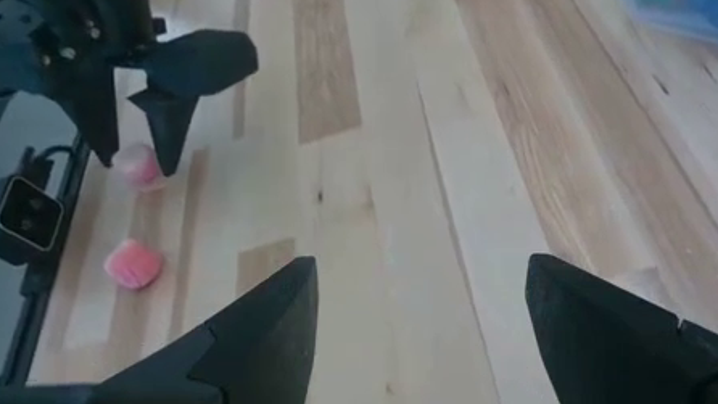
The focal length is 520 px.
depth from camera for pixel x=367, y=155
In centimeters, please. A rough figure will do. 34
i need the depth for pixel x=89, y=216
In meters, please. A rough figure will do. 0.39
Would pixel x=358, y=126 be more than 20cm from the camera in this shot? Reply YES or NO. YES
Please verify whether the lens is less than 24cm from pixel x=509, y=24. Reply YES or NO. NO
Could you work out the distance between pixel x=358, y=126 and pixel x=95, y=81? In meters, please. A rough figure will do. 0.18
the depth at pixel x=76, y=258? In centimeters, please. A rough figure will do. 37
